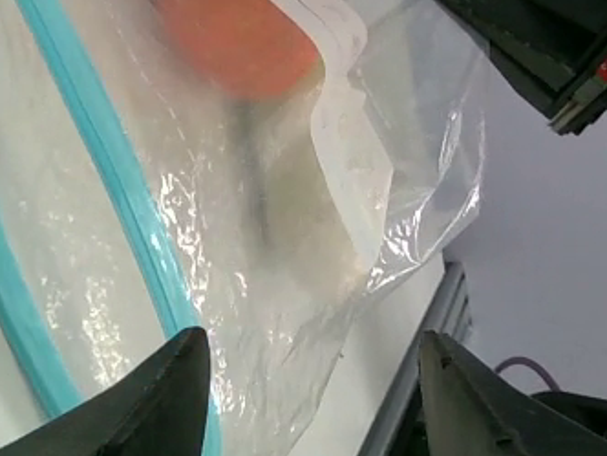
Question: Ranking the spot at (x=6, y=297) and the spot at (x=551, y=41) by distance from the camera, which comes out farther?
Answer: The spot at (x=551, y=41)

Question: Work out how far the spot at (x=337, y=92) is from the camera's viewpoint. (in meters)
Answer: 0.275 m

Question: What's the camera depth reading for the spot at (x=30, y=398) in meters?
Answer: 0.213 m

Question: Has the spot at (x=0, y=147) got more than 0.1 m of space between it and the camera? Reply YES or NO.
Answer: YES

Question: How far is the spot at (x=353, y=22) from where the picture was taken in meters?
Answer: 0.280 m

